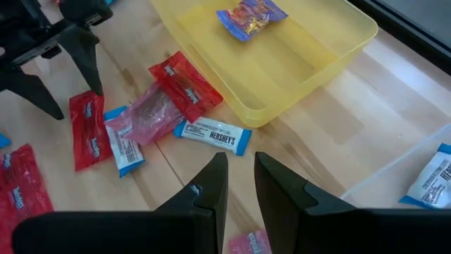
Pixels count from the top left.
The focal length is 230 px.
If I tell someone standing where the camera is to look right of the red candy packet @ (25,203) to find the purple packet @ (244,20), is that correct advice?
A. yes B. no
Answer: A
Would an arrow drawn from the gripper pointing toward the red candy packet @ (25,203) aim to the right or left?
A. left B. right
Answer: A
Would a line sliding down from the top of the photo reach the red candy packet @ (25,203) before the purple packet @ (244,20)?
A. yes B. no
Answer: B
